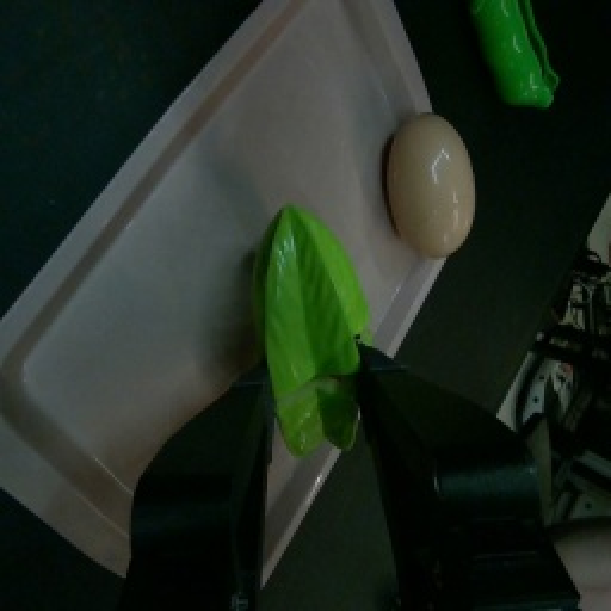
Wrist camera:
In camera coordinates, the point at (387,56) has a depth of 186 millimetres.
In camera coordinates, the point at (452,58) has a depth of 223 millimetres.
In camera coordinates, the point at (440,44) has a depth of 216 millimetres.
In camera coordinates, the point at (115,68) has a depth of 130 millimetres.
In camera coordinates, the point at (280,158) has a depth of 161 millimetres.
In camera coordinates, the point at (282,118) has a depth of 159 millimetres.
